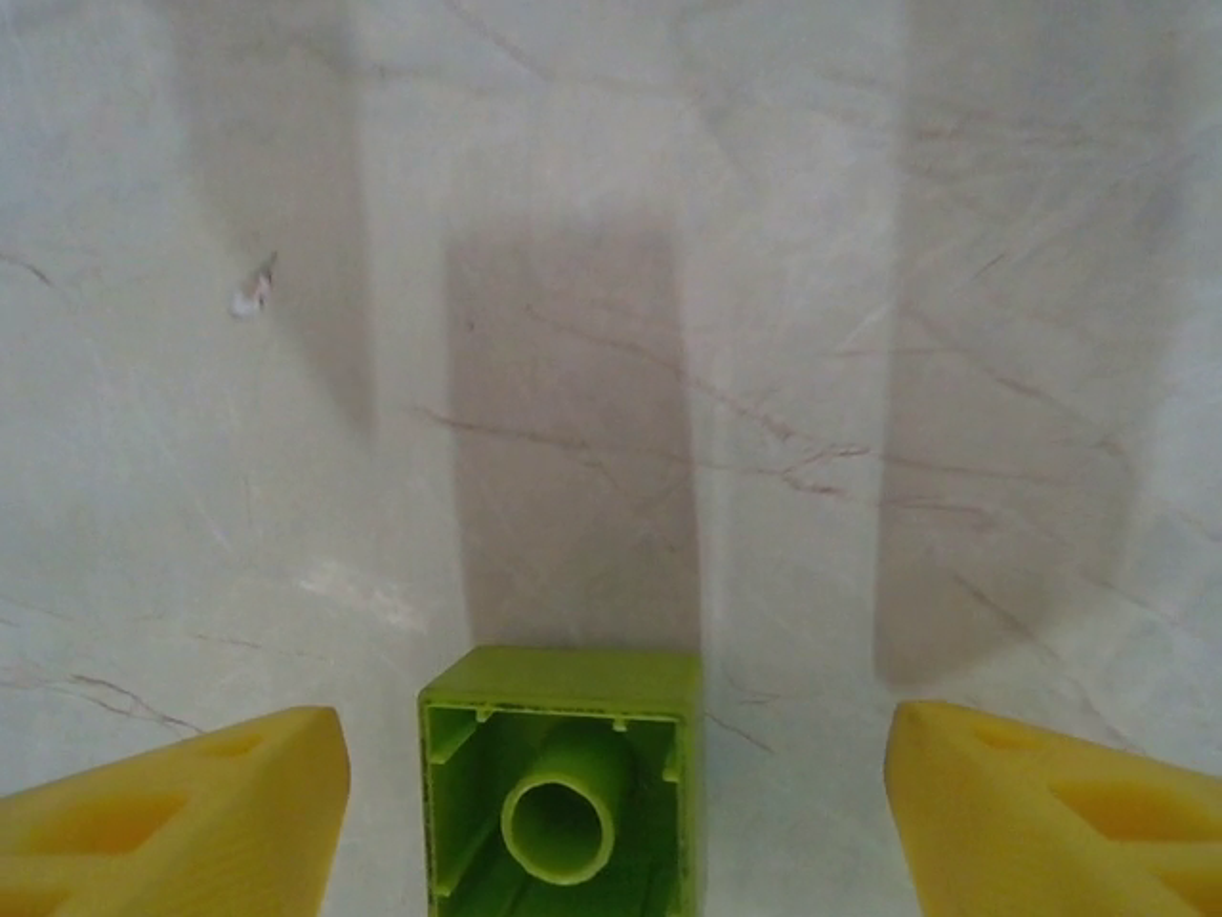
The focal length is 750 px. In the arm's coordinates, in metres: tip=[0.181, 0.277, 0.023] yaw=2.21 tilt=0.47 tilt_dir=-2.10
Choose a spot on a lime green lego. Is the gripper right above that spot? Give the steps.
Lime green lego: at (562, 755)
Spot straight below the gripper: (614, 744)
Gap right in the image ~ -0.004 m
Gap up in the image ~ 0.001 m
Image right, in the arm's axes = (cos(yaw), sin(yaw)) = (cos(2.21), sin(2.21)) = (-0.597, 0.803)
Image up, in the arm's axes = (-sin(yaw), cos(yaw)) = (-0.803, -0.597)
Move = gap right * image right + gap up * image up = -0.004 * (-0.597, 0.803) + 0.001 * (-0.803, -0.597) = (0.002, -0.004) m
Goal = tip + move = (0.181, 0.277) + (0.002, -0.004) = (0.183, 0.273) m
Distance to move = sqrt(0.002**2 + (-0.004)**2) = 0.004 m
Lined up (within 0.02 m)? 0.004 < 0.02, so yes
